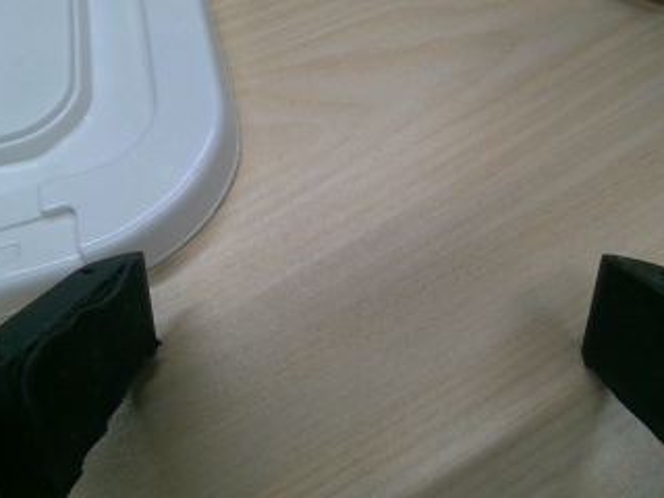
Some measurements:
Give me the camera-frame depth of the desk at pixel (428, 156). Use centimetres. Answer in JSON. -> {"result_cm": 12.1}
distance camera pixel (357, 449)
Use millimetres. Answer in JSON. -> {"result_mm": 90}
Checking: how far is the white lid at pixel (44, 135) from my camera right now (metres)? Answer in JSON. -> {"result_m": 0.111}
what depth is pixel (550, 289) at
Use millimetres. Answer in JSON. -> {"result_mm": 105}
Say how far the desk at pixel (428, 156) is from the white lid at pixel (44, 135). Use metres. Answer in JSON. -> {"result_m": 0.098}
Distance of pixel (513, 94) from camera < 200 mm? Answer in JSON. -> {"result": true}
